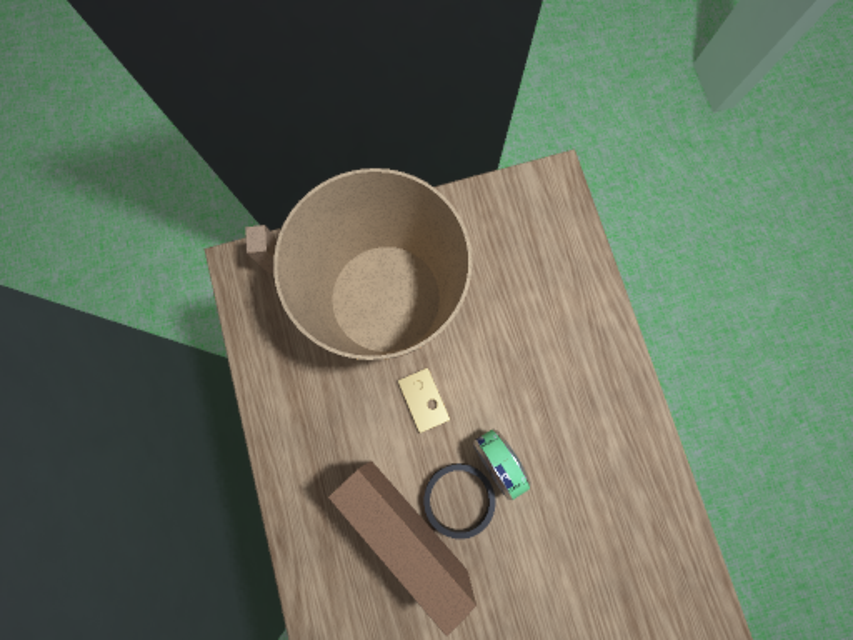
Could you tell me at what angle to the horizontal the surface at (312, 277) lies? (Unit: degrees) 80°
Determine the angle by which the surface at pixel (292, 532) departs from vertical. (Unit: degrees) 90°
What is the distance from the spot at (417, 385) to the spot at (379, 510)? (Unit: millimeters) 201 mm
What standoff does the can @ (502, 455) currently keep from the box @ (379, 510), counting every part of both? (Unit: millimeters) 98 mm
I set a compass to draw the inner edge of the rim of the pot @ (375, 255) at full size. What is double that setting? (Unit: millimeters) 207 mm
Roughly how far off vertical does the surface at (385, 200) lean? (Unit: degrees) 9°
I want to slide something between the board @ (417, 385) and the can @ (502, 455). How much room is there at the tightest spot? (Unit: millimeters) 45 mm
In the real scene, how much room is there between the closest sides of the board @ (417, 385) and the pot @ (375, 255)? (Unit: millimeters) 32 mm
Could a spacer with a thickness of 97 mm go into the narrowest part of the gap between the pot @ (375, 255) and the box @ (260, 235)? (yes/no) no
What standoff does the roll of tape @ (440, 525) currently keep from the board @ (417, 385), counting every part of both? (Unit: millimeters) 52 mm
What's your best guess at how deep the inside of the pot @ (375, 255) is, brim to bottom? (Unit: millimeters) 179 mm
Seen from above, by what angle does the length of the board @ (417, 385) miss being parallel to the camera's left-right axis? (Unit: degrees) 67°
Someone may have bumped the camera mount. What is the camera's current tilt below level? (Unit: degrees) 79°
